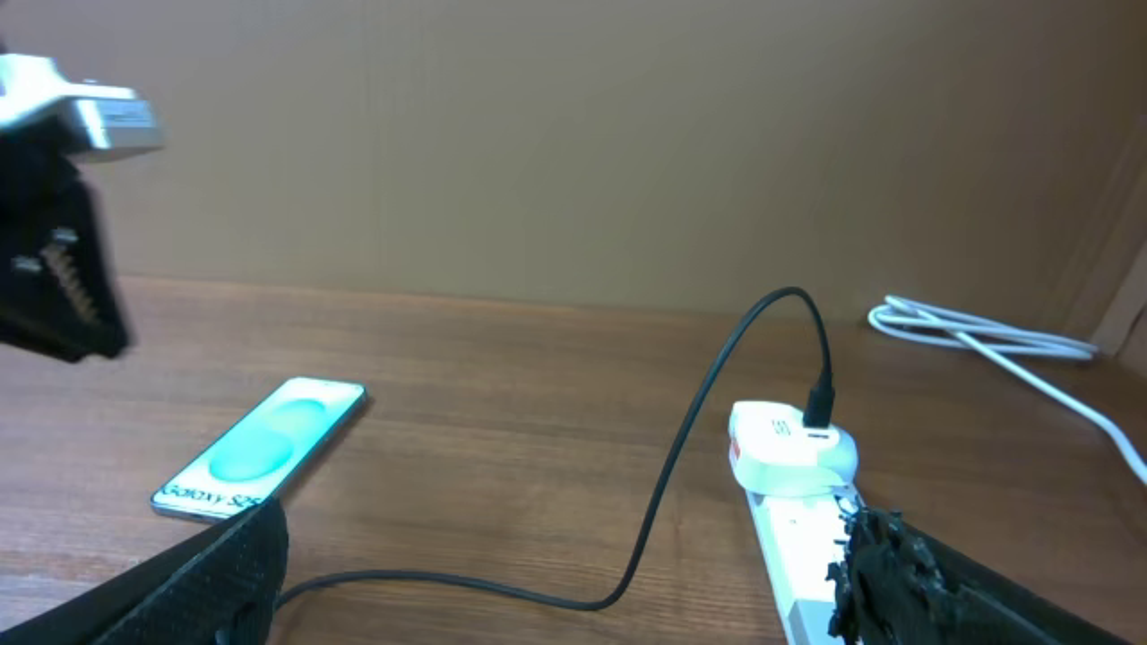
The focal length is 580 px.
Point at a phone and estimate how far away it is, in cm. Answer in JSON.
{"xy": [269, 445], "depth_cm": 38.2}
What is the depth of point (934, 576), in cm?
7.3
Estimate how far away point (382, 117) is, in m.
0.561
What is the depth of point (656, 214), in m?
0.588
